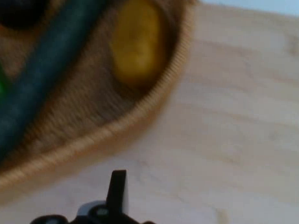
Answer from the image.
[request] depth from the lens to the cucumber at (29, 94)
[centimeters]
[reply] 36.0 cm.
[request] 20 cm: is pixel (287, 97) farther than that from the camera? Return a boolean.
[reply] True
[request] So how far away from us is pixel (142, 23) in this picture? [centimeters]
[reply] 37.1 cm.
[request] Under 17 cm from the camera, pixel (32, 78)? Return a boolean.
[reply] False
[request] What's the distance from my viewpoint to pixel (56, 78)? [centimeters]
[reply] 37.7 cm.
